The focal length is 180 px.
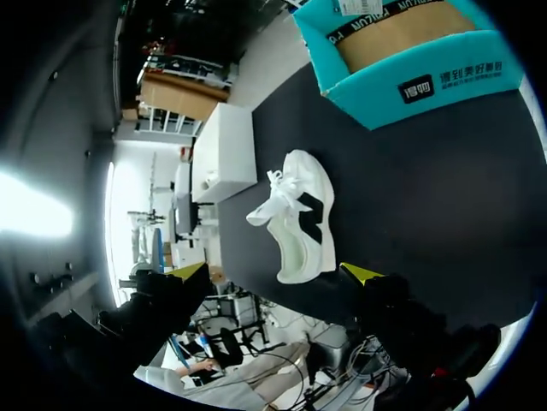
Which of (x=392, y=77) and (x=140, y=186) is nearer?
(x=392, y=77)

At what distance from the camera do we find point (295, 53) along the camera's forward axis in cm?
155.6

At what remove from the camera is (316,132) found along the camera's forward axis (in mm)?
410

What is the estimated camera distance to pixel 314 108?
0.412 meters

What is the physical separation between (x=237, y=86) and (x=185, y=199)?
222.2 cm

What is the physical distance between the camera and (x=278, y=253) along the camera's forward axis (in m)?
0.520

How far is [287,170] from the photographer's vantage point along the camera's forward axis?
400mm

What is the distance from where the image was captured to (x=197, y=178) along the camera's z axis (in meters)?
0.801

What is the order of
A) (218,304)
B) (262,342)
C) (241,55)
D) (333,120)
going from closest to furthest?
(333,120)
(218,304)
(262,342)
(241,55)

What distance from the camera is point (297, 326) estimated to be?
1442 millimetres

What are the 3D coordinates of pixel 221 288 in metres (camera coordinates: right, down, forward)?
(-0.712, 1.183, 2.199)

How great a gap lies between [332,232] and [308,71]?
448mm

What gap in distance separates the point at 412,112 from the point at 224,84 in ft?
11.568

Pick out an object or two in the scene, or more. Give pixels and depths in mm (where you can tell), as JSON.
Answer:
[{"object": "shoe", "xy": [300, 214], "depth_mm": 342}, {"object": "shoebox", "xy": [419, 81]}, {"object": "white box", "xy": [223, 153], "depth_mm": 548}]

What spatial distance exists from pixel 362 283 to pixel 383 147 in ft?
0.971

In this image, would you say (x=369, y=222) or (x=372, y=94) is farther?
(x=369, y=222)

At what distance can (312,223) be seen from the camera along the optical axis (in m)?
0.345

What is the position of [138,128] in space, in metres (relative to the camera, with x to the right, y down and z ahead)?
(-3.861, -2.066, 3.802)
